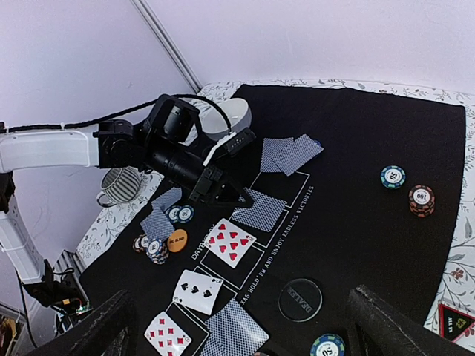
Current distance from fingertips to the grey-blue-backed playing card at x=304, y=148 in m? Number only. -> 0.40
What's the z-distance of the chip at x=329, y=345 from the camera in m? Number only. -> 0.23
Which way should you move, and how far in each direction, so you point directly at the chip at x=329, y=345 in m? Number only. Positive means right and down. -> (+0.10, +0.19)
